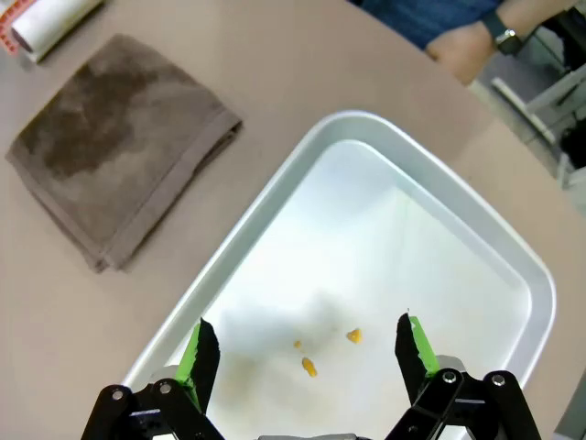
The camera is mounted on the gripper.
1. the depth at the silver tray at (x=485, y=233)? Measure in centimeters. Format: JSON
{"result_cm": 27.2}
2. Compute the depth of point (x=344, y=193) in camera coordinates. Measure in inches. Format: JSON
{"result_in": 10.5}
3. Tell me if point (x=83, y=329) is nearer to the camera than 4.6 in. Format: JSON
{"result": false}
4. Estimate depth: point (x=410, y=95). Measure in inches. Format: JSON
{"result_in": 11.6}
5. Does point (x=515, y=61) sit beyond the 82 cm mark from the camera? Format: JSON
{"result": true}
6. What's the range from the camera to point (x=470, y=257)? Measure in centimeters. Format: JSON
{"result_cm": 27.4}
